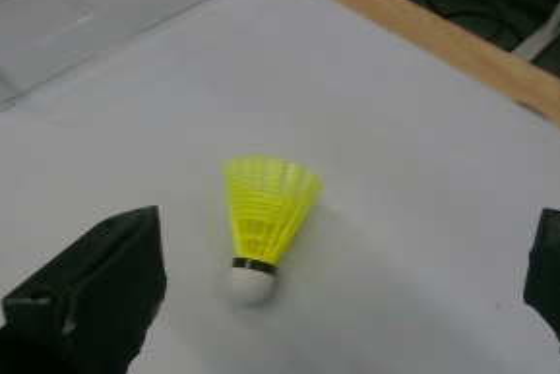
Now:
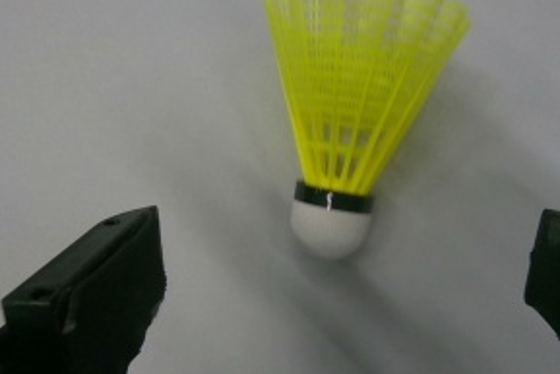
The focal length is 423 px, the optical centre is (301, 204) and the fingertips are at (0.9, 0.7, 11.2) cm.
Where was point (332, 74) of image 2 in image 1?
[254, 199]
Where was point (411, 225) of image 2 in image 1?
[300, 290]
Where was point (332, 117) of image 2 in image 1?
[253, 221]
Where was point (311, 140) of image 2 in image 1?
[242, 233]
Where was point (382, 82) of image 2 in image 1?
[278, 204]
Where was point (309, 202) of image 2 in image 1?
[239, 266]
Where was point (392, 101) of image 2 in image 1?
[283, 214]
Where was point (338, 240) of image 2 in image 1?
[255, 287]
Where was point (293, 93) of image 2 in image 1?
[234, 210]
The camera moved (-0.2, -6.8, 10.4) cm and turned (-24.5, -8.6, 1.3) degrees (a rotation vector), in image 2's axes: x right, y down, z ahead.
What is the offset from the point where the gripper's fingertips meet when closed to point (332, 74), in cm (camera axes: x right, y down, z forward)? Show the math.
In image 1: (254, 199)
Lens distortion: small
Corrected for the turn = (254, 199) rotated by (24.5, 8.6, -1.3) degrees = (315, 6)
Disparity in y = 6 − 74 = -68 px
Pixels from centre = 6 − 204 = -198 px
Depth = (focal length × move down − pixels from centre × move ahead) / disparity = (423 × (-6.8) − (-198) × 10.4) / (-68) = (-2876.4 − (-2059.2)) / (-68) = -817.2 / (-68) = 12.0 cm
Right of the camera = (x − centre x) × depth / focal length = (332 − 301) × 12.0 / 423 = 0.9 cm
Down from the camera = (y − centre y) × depth / focal length = (74 − 204) × 12.0 / 423 = -3.7 cm
Offset = (right, down, depth) − fingertips = (0.9, -3.7, 12.0) − (0.9, 0.7, 11.2) = (0.0, -4.4, 0.8) cm
Between the fingers? no
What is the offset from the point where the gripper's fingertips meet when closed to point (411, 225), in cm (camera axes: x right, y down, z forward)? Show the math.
In image 1: (300, 290)
Lens distortion: small
Corrected for the turn = (300, 290) rotated by (24.5, 8.6, -1.3) degrees = (365, 105)
Disparity in y = 105 − 225 = -120 px
Pixels from centre = 105 − 204 = -99 px
Depth = (focal length × move down − pixels from centre × move ahead) / disparity = (423 × (-6.8) − (-99) × 10.4) / (-120) = (-2876.4 − (-1029.6)) / (-120) = -1846.8 / (-120) = 15.4 cm
Right of the camera = (x − centre x) × depth / focal length = (411 − 301) × 15.4 / 423 = 4.0 cm
Down from the camera = (y − centre y) × depth / focal length = (225 − 204) × 15.4 / 423 = 0.8 cm
Offset = (right, down, depth) − fingertips = (4.0, 0.8, 15.4) − (0.9, 0.7, 11.2) = (3.1, 0.1, 4.2) cm
Between the fingers? no
